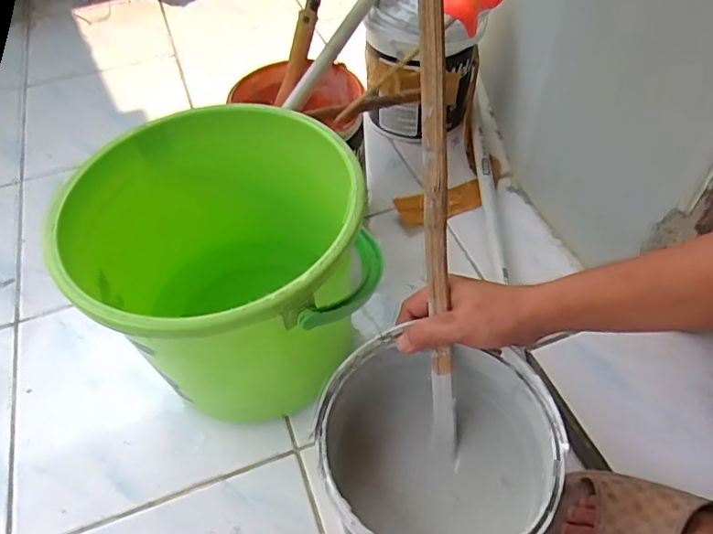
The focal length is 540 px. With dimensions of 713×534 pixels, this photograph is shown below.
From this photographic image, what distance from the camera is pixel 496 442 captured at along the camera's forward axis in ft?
1.547

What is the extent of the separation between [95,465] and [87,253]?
23.7 cm

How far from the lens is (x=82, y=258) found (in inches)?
24.27

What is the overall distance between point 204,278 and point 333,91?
32.9 centimetres

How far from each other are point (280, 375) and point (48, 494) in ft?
0.907

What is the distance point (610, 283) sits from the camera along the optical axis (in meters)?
0.393

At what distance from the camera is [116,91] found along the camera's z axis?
1.115 m

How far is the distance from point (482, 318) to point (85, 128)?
87.5 cm

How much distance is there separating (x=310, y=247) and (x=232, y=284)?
118 millimetres

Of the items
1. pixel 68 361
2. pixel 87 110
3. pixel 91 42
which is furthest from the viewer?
pixel 91 42

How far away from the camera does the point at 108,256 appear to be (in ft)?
2.073

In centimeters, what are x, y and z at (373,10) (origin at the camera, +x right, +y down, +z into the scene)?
(2.6, -38.0, 79.9)

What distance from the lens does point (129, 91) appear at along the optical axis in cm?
110.9

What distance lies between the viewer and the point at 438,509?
45.1 centimetres

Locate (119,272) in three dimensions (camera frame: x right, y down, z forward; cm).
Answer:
(-28.5, 0.6, 64.7)

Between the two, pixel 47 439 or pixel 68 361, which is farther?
pixel 68 361

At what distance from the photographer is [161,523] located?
1.804ft

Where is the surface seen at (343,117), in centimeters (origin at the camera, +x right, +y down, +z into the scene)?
(-1.6, -18.8, 67.7)

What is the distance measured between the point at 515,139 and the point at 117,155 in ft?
1.815

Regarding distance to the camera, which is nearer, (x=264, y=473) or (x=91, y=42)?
(x=264, y=473)

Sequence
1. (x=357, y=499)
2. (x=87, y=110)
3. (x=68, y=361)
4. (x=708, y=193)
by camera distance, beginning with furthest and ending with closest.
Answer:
(x=87, y=110) → (x=68, y=361) → (x=708, y=193) → (x=357, y=499)

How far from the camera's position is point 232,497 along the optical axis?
1.836 ft

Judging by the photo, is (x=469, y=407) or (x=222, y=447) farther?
(x=222, y=447)
